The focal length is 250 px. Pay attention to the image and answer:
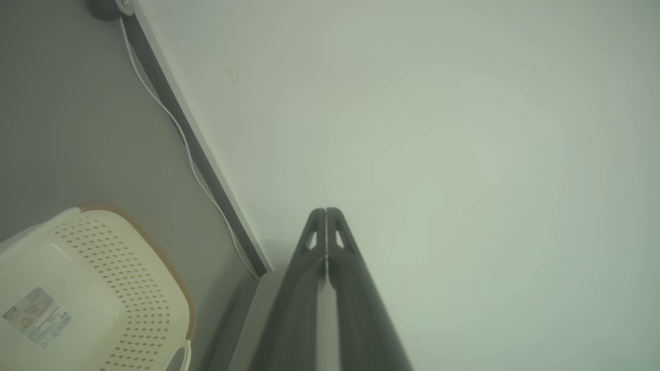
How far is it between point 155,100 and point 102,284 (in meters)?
0.43

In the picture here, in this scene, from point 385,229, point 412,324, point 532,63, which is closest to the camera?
point 532,63

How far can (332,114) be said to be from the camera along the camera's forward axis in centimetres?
61.9

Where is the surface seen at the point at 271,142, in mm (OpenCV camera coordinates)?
(-155, -97, 682)

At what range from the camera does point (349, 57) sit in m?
0.55

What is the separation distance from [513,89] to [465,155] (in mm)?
172

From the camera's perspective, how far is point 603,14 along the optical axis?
0.43 metres

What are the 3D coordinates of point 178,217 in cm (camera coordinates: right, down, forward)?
(-38.1, 9.9, 63.6)

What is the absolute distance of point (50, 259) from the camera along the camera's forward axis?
361mm

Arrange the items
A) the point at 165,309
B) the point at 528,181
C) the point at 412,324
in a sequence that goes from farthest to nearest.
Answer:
the point at 412,324, the point at 528,181, the point at 165,309

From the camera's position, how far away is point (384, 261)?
2.823ft

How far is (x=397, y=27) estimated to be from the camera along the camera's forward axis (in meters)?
0.51

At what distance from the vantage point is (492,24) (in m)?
0.48

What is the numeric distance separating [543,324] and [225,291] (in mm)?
1112

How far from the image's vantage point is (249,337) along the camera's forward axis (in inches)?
23.61

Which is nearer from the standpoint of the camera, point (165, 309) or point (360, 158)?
point (165, 309)

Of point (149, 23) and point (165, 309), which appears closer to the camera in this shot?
point (165, 309)

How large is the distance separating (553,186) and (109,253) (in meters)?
0.96

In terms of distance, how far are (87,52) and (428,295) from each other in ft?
3.80

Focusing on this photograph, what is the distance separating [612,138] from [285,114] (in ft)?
2.49

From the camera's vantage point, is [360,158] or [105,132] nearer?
[105,132]

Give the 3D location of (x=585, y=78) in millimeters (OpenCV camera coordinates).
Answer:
(527, -206, 494)

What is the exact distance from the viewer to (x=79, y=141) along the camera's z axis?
43.8cm
